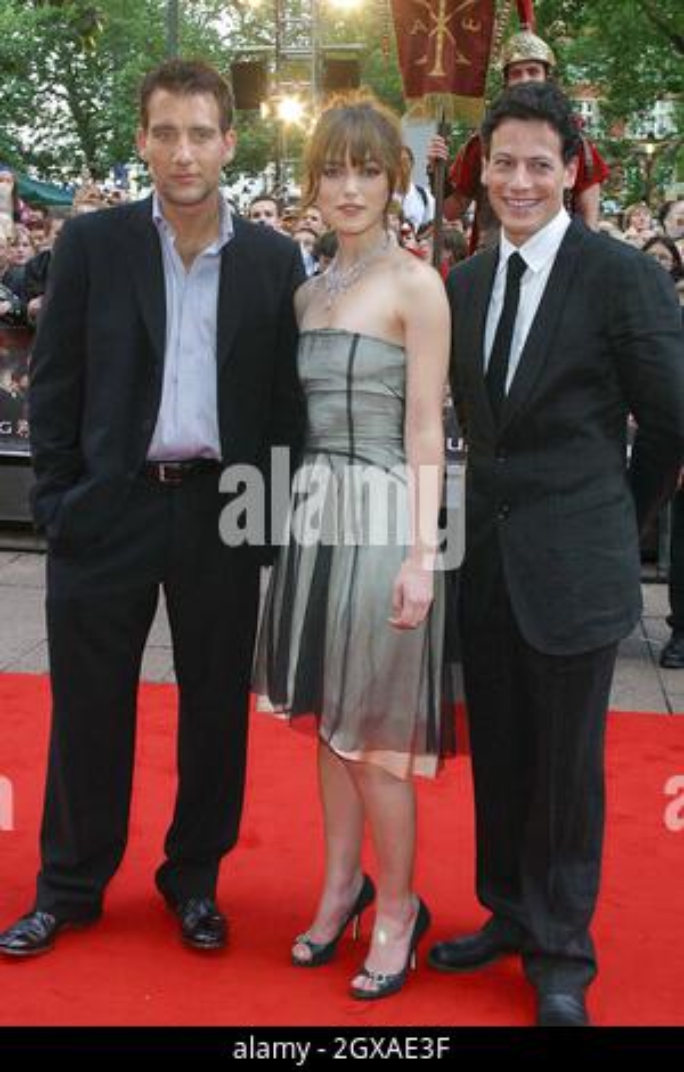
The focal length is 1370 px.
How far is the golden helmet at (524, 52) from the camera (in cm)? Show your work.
Opposite edges: (500, 60), (555, 60)
True size ≈ 23.7 cm
Size in pixels = 555 - 500 = 55 px
Distance from the camera = focal length * true size / size in pixels = 1370 * 23.7 / 55 = 590.3 cm
